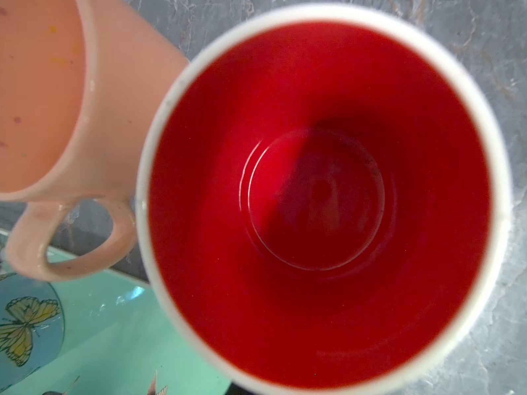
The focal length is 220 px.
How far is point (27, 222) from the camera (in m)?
0.09
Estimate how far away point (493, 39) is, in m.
0.13
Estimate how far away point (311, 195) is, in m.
0.12
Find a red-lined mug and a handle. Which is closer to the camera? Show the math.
Red-lined mug: at (309, 157), depth ≈ 12.3 cm
Handle: at (41, 218), depth ≈ 9.0 cm
Compare the depths: 9.0 < 12.3
Closer: handle
